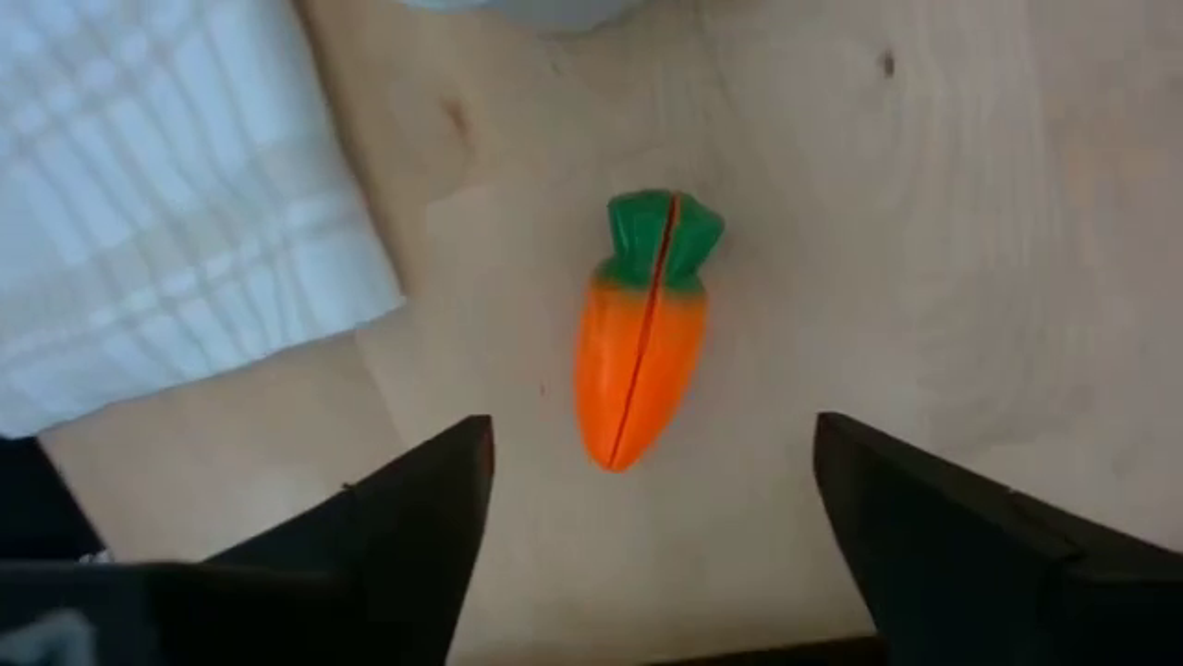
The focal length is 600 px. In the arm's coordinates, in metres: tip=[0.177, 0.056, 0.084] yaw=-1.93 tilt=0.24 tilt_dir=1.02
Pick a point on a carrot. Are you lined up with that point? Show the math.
Carrot: at (642, 352)
Spot straight below the gripper: (683, 341)
Error right in the picture ≈ -0.010 m
Error up in the picture ≈ -0.003 m
Picture right, in the arm's axes = (cos(yaw), sin(yaw)) = (cos(-1.93), sin(-1.93)) = (-0.352, -0.936)
Picture up, in the arm's axes = (-sin(yaw), cos(yaw)) = (0.936, -0.352)
Move = error right · picture right + error up · picture up = -0.010 · (-0.352, -0.936) + (-0.003) · (0.936, -0.352) = (0.001, 0.010) m
Target = tip + move = (0.177, 0.056) + (0.001, 0.010) = (0.178, 0.066) m
Length of the move = √(0.001² + 0.010²) = 0.010 m
Lined up (within 0.02 m)? 0.010 < 0.02, so yes
